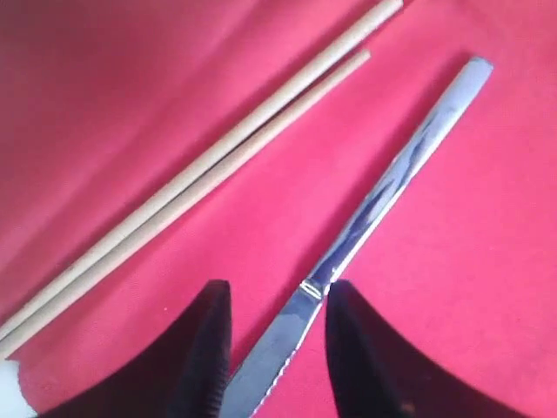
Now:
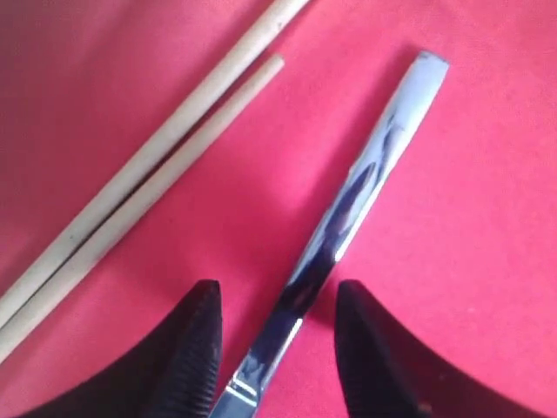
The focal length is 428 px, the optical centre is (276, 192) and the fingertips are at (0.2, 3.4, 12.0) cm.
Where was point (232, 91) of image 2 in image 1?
[327, 74]
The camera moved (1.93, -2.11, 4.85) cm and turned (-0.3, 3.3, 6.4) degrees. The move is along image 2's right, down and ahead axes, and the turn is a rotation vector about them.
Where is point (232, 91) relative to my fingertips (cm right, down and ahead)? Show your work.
Same point in image 1: (327, 74)
Lens distortion: small
With the camera's turn undone = (327, 74) rotated by (0.3, -3.3, -6.4) degrees = (289, 69)
Shift in x = 289 - 232 = 57 px
Pixels from centre = 289 - 276 = 13 px
Depth = (focal length × move right - pixels from centre × move ahead) / shift = (428 × 1.93 - 13 × 4.85) / 57 = (826.04 - 63.05) / 57 = 762.99 / 57 = 13.4 cm
Right of the camera = (x - centre x) × depth / focal length = (232 - 276) × 13.4 / 428 = -1.4 cm
Down from the camera = (y - centre y) × depth / focal length = (91 - 192) × 13.4 / 428 = -3.2 cm
From the fingertips = (right, down, depth) - fingertips = (-1.4, -3.2, 13.4) - (0.2, 3.4, 12.0) = (-1.6, -6.6, 1.4) cm
Between the fingers? no
